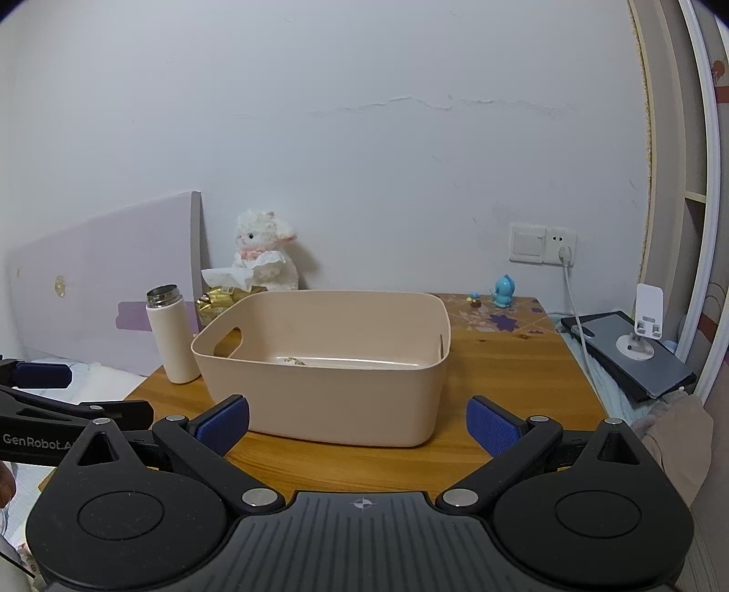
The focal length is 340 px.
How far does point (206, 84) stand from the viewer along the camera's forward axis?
2.069 ft

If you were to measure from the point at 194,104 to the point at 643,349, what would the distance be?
118.1cm

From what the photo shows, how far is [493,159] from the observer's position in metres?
0.623

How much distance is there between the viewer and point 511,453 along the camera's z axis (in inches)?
2.84

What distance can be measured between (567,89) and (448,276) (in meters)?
0.529

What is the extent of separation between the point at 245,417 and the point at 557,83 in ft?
2.680

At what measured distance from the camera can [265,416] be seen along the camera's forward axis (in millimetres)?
347

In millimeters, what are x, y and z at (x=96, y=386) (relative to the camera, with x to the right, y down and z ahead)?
(-861, 217, 830)

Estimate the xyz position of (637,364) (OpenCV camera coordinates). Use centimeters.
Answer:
(52.5, 8.8, 49.5)

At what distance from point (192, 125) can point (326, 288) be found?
1.834 ft

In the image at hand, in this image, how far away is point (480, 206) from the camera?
672 mm

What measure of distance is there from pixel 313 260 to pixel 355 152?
0.881ft

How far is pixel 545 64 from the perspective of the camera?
0.500 metres

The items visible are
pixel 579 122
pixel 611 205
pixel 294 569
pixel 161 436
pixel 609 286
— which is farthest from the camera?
pixel 609 286

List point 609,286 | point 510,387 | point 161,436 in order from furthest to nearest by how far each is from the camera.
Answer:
point 609,286 > point 510,387 > point 161,436

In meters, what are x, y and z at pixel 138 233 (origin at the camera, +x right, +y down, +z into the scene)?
(-0.626, -0.238, 0.771)

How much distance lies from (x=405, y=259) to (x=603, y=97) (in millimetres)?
627

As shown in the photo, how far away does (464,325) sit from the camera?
2.002 ft

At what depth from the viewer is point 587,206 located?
0.618 meters

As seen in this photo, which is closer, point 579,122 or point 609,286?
point 579,122

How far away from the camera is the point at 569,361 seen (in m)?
0.475

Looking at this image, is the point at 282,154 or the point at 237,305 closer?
the point at 237,305
